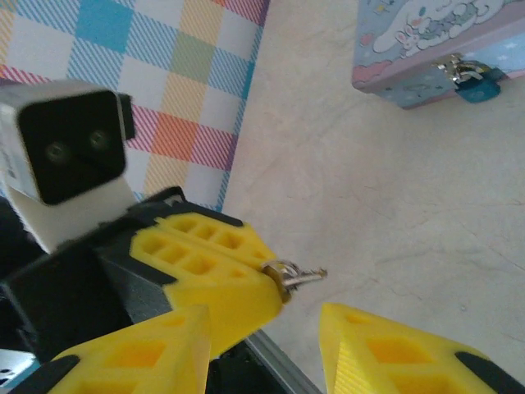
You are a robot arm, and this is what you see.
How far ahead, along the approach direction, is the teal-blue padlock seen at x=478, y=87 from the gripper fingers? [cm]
20.7 cm
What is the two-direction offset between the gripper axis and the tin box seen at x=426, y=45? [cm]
Right by 12.9 cm / up by 6.9 cm
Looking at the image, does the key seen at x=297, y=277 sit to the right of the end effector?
Yes
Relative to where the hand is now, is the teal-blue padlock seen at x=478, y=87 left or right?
Right
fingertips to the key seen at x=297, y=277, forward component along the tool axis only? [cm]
2.2 cm
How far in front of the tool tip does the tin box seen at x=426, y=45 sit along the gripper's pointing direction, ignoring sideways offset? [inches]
8.3 in
